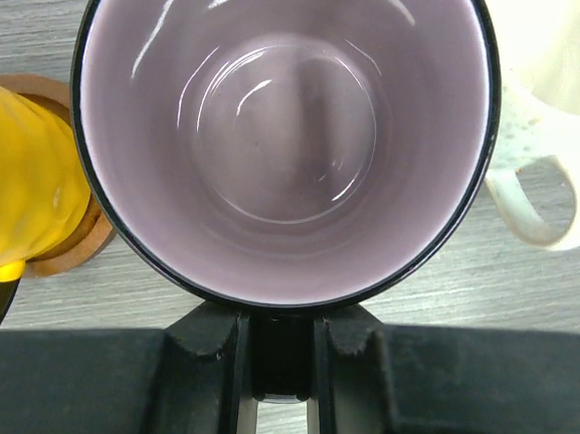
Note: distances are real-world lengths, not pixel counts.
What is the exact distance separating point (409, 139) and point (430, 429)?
89 millimetres

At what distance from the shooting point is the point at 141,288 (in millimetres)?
222

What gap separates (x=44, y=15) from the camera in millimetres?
213

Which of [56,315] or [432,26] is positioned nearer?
[432,26]

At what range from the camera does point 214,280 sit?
9.0 cm

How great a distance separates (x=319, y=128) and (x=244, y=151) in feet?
0.083

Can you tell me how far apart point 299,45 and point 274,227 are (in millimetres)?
56

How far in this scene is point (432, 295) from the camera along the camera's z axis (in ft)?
0.743

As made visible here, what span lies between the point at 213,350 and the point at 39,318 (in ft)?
0.690

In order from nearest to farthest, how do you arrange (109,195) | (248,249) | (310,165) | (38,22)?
(109,195)
(248,249)
(310,165)
(38,22)

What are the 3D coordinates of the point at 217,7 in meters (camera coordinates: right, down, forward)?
(-0.019, -0.054, 0.101)

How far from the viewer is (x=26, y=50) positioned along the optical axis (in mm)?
214

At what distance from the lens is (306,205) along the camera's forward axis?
0.128 metres

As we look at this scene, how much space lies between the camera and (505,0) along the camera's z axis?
13.7 centimetres

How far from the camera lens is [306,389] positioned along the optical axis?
101 mm

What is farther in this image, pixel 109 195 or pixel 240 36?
pixel 240 36

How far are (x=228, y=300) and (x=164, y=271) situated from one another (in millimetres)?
16

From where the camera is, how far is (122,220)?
8.4cm

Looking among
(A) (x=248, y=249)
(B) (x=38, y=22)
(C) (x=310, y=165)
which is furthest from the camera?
(B) (x=38, y=22)

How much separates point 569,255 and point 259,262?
21.1 centimetres

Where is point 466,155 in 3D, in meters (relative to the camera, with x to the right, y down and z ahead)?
(0.038, -0.013, 0.084)

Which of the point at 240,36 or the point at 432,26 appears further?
the point at 240,36

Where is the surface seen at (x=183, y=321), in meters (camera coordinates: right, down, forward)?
(-0.023, 0.023, 0.085)
